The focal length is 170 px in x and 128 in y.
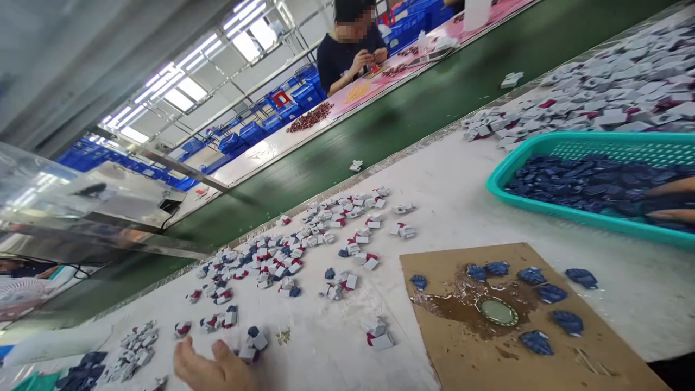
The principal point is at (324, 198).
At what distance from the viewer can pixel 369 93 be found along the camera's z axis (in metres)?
0.733

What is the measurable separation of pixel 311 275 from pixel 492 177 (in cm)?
36.3

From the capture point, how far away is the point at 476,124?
34.9 centimetres

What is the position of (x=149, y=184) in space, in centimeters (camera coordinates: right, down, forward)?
(-104.5, -10.8, 102.9)

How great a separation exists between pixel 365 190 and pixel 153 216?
4.003 ft

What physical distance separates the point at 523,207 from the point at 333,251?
0.310m

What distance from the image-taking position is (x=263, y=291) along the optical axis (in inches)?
14.16

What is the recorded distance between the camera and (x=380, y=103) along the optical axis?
0.689 m

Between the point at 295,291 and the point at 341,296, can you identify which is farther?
the point at 295,291

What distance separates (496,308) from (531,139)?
30.4 cm

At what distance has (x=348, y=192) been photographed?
41.7 cm

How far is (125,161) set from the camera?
2.607m

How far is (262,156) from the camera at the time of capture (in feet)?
3.026

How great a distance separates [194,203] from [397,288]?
1.140 metres

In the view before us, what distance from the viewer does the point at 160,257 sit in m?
0.682

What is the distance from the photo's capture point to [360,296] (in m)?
0.272

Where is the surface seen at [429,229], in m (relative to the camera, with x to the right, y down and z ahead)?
(0.176, 0.069, 0.285)

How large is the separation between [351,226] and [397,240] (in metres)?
0.092

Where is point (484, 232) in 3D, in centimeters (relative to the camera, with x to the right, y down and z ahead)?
(23.5, 6.7, 25.0)
